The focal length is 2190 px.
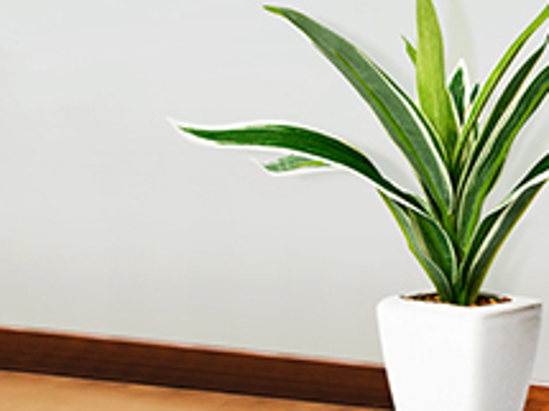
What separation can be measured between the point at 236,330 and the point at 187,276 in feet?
0.58

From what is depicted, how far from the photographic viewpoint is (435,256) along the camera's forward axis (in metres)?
4.34

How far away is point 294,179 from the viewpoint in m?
4.83

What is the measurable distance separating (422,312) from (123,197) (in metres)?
1.06

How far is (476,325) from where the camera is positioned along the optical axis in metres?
4.18

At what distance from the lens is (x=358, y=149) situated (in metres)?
4.69

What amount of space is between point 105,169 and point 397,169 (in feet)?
2.55

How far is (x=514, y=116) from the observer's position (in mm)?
4269

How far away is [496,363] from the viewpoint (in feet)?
13.8

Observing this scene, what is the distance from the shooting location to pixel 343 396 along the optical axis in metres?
4.78

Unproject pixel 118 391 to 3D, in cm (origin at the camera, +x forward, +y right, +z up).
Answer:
(502, -34, -42)

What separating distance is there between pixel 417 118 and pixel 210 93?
2.21 ft

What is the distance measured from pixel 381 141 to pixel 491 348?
660 mm

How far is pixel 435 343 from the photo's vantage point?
422cm

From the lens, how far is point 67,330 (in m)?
5.24

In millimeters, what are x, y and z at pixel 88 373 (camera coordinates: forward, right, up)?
(5176, -423, -389)

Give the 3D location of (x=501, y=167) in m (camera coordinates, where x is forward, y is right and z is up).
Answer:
(4.35, 0.45, 0.08)
